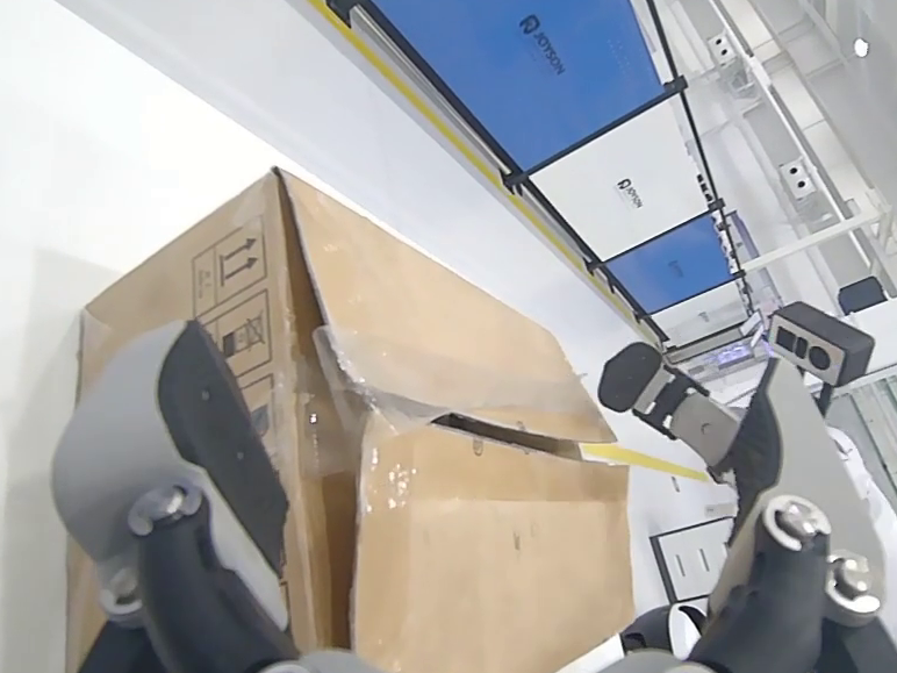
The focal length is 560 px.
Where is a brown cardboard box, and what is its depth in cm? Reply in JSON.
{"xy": [422, 420], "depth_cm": 23.5}
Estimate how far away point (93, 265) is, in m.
0.326
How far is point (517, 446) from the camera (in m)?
0.310
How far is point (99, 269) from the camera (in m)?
0.328
